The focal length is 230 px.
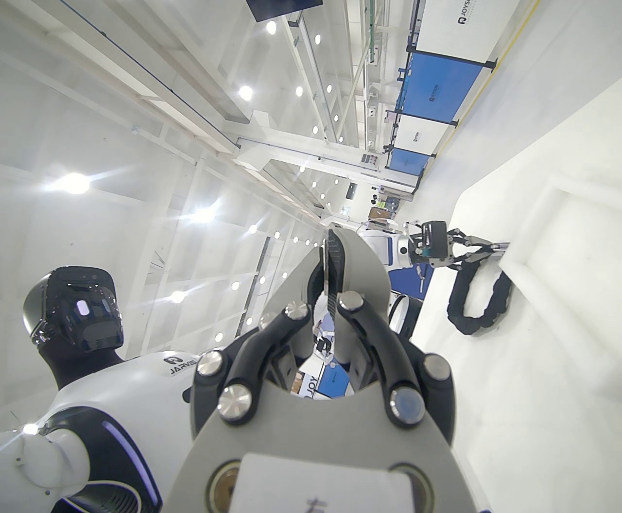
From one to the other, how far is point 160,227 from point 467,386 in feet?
11.55

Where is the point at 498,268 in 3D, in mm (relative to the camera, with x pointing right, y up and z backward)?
(397, -52, -443)

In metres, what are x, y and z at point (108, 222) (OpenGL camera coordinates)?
(-2.186, 0.235, -2.573)

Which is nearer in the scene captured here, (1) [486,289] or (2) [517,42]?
(1) [486,289]

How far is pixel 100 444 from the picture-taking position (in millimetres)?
305

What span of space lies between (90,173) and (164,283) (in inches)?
67.12

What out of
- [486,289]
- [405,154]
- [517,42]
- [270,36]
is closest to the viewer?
[486,289]

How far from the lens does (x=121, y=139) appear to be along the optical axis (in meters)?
2.46

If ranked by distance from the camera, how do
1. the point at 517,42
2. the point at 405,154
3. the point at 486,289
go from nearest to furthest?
the point at 486,289 → the point at 517,42 → the point at 405,154

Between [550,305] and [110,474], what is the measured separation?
623mm

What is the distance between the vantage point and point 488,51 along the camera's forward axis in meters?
2.35

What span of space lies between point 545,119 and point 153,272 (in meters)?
4.28

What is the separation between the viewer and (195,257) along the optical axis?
379.5 centimetres

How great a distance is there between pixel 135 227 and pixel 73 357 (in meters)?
2.90

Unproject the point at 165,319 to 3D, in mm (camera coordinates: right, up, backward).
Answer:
(-2151, -1212, -3619)

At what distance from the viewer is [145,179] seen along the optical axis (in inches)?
109.73

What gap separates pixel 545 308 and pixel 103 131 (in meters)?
3.32

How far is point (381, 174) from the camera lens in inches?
158.97

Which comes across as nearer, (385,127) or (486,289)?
(486,289)

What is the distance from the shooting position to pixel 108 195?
8.178ft

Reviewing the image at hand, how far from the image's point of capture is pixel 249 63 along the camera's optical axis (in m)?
3.43

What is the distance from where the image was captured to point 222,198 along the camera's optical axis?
394.9 cm

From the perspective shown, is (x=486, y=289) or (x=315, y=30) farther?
(x=315, y=30)
